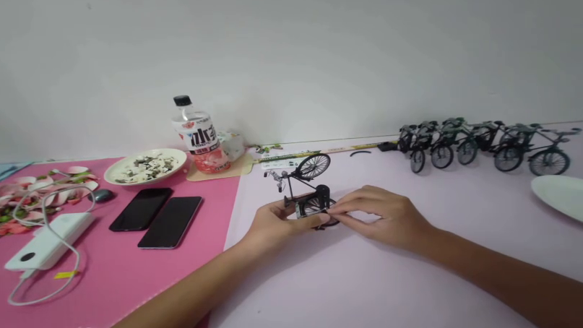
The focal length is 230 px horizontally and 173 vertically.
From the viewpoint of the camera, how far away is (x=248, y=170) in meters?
0.587

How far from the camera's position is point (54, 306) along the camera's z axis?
27.4 centimetres

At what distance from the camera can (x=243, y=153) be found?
2.168 ft

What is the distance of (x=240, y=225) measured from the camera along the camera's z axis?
405mm

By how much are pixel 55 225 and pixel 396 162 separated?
75.0 cm

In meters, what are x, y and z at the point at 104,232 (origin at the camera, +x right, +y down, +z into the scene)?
(-0.372, 0.180, 0.409)

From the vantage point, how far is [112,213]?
46.1 centimetres

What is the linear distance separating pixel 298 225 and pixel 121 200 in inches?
18.37

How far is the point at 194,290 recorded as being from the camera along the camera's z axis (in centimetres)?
23.3

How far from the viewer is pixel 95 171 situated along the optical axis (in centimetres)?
69.3

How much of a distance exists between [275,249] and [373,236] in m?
0.134

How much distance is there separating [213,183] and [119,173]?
0.808 feet

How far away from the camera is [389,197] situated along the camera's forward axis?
0.290m

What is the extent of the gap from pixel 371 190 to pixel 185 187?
43.5 centimetres

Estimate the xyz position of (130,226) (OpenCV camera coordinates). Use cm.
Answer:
(-32.2, 16.4, 41.7)

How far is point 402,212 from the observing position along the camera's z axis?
26.9 centimetres

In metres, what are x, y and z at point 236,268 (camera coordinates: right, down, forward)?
(-0.069, 0.173, 0.256)
